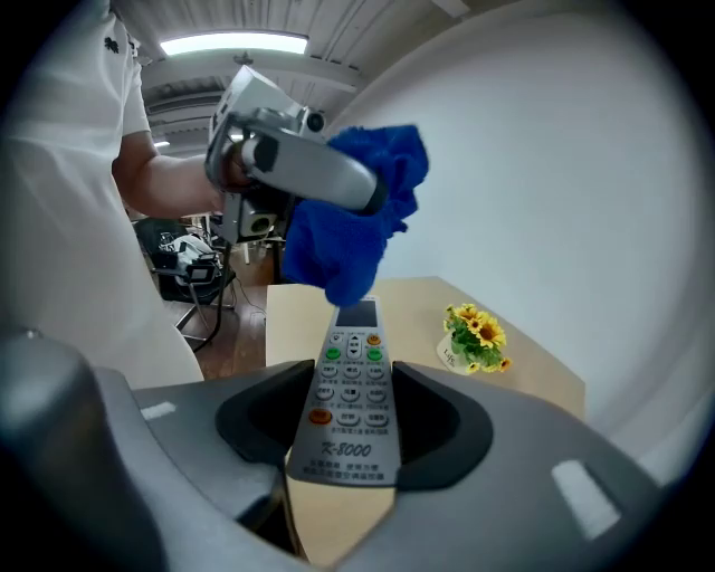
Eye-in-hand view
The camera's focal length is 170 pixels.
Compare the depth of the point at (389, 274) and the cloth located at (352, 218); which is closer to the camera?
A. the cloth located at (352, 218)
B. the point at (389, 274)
A
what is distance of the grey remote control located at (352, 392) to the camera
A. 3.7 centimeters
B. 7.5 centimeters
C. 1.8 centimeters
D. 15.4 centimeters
B
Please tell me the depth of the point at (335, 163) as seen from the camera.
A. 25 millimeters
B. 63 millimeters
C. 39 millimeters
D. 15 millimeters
B
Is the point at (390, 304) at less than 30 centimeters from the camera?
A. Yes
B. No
B
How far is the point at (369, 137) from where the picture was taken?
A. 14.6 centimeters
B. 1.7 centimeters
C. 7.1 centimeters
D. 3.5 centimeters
C
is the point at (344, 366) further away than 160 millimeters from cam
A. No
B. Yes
A
